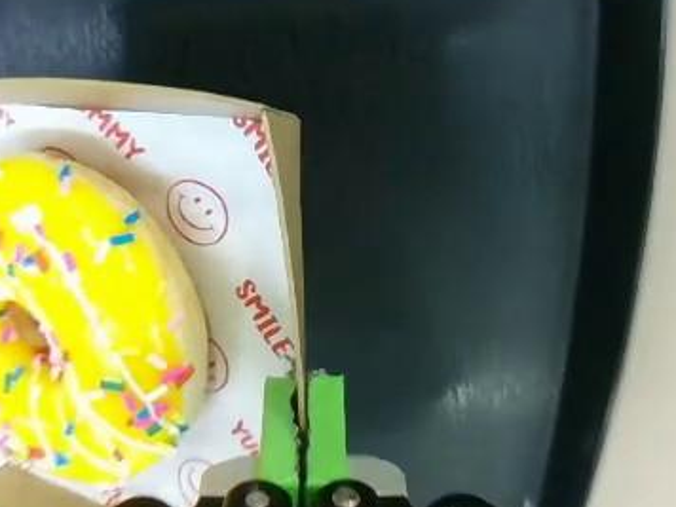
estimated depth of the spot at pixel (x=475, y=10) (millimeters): 236
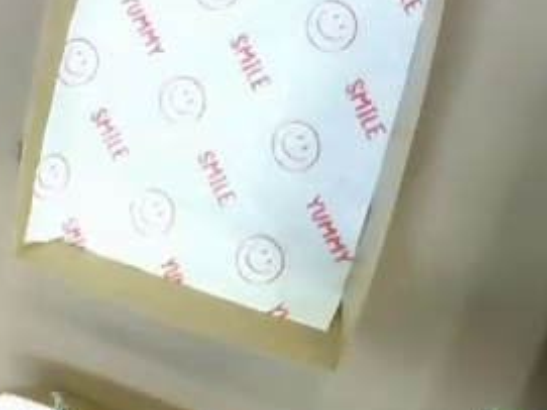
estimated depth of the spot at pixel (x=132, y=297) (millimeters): 258
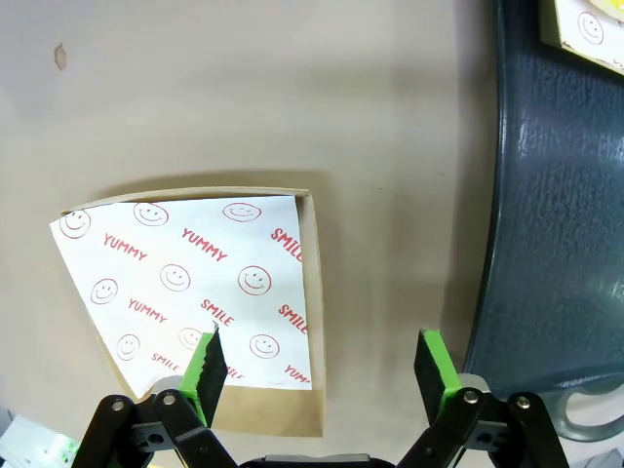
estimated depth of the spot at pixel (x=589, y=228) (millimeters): 151
